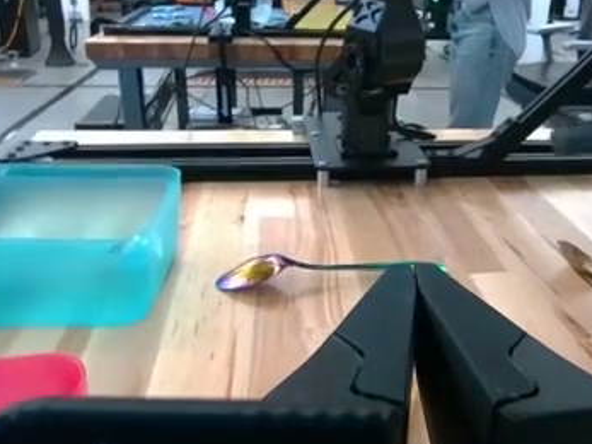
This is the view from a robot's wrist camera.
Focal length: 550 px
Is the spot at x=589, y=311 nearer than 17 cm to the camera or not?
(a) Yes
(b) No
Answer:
b
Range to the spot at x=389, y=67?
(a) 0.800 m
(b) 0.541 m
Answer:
b
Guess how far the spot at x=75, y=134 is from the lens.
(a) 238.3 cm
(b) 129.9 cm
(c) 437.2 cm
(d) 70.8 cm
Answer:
d
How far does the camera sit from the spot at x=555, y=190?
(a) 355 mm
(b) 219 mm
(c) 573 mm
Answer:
c
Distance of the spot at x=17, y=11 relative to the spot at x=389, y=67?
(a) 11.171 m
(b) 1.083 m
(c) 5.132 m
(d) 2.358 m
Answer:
c
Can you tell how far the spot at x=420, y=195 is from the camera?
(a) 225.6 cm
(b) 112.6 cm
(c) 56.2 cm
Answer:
c
